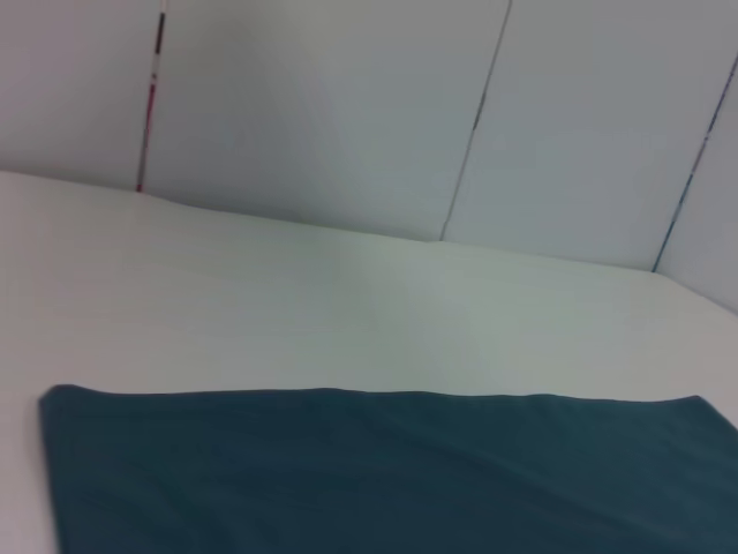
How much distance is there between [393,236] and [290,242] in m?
0.186

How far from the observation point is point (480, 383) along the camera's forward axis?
0.562 meters

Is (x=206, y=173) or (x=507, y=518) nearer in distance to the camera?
(x=507, y=518)

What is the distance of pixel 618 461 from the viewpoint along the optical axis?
49.8 centimetres

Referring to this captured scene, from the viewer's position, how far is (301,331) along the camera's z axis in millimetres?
568

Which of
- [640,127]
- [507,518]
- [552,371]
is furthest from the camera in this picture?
[640,127]

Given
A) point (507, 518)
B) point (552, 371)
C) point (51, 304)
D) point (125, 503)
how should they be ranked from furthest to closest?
point (552, 371) → point (51, 304) → point (507, 518) → point (125, 503)

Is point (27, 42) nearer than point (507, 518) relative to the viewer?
No

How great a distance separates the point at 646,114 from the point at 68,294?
2.658 ft

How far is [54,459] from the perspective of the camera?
1.156ft

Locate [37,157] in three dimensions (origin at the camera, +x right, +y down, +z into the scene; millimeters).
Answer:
(-346, -133, 759)

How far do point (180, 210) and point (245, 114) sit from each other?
5.20 inches

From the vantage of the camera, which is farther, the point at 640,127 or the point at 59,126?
the point at 640,127

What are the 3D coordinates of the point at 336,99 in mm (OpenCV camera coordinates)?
(-30, -213, 825)

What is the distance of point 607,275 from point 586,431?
1.742 ft

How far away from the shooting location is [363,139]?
0.855 metres

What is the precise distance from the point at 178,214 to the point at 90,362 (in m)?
0.348

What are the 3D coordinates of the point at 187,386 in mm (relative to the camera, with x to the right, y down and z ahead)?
(-110, 66, 447)

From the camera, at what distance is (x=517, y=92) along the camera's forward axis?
903 millimetres

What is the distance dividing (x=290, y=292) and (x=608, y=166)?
22.81 inches

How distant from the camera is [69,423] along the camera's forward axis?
0.382 m

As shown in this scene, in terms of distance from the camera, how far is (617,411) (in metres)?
0.577

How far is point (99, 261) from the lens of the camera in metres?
0.601
